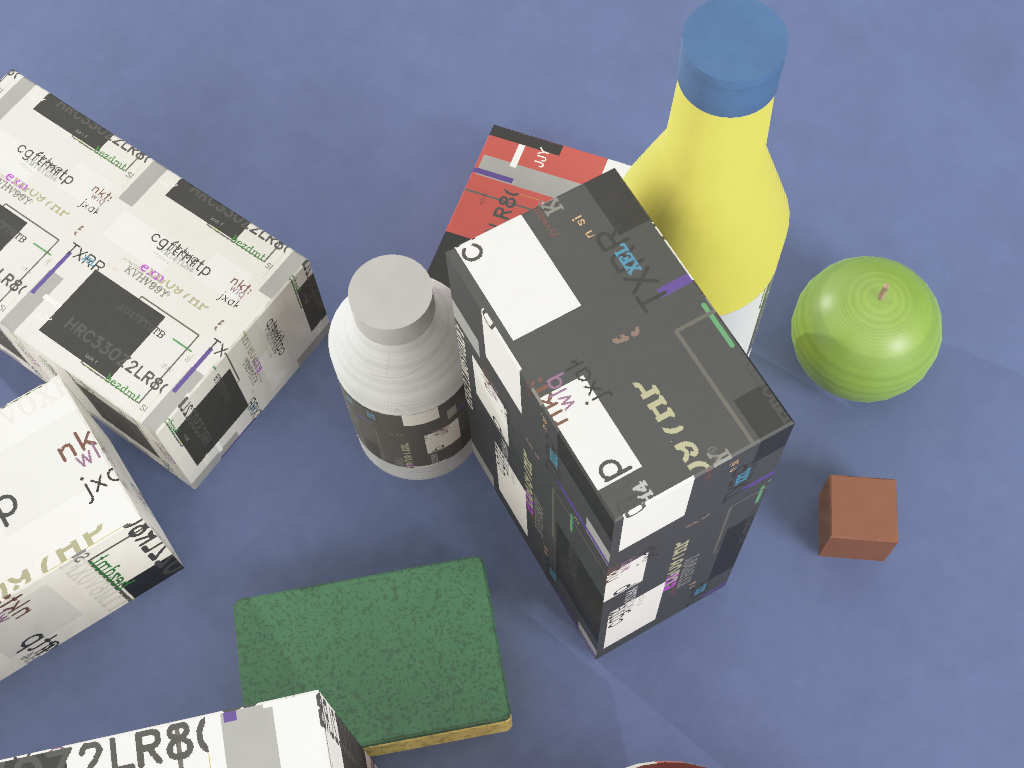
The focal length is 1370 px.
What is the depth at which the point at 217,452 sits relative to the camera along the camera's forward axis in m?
0.579

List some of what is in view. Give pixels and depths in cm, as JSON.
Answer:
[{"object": "bottle", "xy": [402, 369], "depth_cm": 49.7}, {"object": "box", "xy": [141, 287], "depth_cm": 54.9}]

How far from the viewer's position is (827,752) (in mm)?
530

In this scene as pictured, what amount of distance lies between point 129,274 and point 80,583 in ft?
0.408

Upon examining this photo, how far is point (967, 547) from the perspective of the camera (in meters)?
0.562

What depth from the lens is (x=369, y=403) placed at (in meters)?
0.511

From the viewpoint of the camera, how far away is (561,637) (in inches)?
21.71

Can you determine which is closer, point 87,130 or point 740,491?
point 740,491

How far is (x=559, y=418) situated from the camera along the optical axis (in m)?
0.400

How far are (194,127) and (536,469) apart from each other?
0.295 metres

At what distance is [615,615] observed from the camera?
0.495m

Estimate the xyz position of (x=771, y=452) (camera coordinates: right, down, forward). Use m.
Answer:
(0.078, 0.021, 0.413)

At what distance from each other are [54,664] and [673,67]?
0.391 metres

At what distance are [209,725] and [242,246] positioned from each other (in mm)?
230

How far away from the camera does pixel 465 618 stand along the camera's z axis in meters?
0.526

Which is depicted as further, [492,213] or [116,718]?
[492,213]

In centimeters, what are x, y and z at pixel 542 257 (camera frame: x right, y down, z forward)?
(0.9, -3.9, 42.2)

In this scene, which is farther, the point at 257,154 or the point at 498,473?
the point at 257,154
